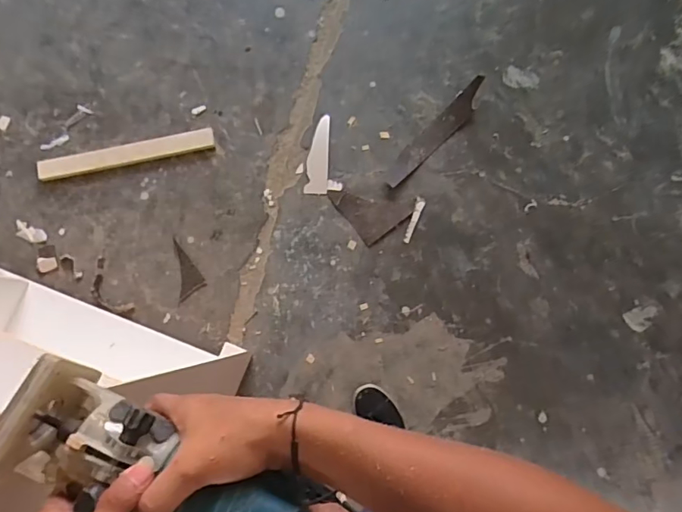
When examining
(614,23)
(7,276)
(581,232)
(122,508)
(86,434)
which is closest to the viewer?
(122,508)

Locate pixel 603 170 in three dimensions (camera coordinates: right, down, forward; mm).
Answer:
(712, -233, 1344)

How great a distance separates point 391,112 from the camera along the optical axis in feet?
4.564

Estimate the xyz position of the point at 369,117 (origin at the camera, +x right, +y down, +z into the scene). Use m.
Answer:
(0.080, -0.390, 1.390)

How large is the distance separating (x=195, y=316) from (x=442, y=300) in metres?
0.640

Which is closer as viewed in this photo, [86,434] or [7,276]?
[86,434]

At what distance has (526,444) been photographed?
4.068ft

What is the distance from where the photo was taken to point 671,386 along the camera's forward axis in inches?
48.49

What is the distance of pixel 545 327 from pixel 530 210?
0.315 meters

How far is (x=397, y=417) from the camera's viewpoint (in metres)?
1.194

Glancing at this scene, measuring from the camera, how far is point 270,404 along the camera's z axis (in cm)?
35.0

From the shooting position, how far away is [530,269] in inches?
51.38

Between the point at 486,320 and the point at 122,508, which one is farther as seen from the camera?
the point at 486,320

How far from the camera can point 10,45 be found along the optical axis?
1.439 meters

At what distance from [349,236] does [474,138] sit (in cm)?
44.6

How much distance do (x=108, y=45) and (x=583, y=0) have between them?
1404 mm

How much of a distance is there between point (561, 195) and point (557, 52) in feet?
1.426

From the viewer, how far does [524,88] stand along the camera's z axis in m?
1.413

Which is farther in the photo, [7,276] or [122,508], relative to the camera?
[7,276]

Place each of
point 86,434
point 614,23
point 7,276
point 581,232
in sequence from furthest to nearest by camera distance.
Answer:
point 614,23 > point 581,232 > point 7,276 > point 86,434

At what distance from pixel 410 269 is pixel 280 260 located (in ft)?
1.123

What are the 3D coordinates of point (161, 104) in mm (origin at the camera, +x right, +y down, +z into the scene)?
(-506, -426, 1398)

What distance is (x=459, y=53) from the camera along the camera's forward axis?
1.424 meters
